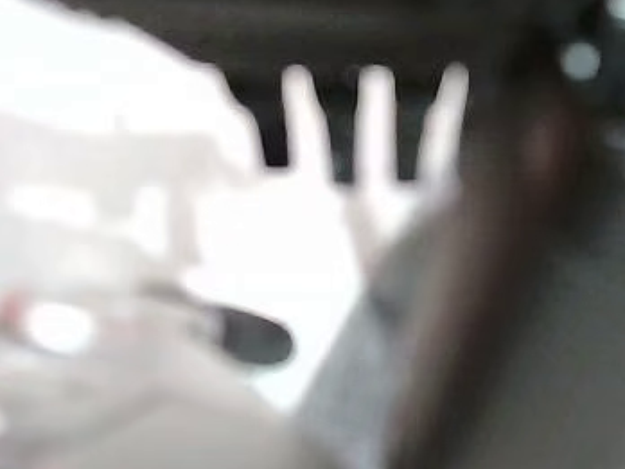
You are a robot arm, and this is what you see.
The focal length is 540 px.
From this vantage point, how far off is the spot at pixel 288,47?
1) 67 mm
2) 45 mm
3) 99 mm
1)
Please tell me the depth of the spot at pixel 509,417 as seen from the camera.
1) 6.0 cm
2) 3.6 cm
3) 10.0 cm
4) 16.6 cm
1)
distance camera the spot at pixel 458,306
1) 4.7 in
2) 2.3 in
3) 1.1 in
2)
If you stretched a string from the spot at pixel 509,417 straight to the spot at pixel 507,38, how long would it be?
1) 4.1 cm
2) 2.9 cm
1)
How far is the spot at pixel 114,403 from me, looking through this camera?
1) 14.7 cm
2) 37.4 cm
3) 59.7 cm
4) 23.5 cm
1)
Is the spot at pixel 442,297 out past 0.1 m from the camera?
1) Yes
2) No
2)
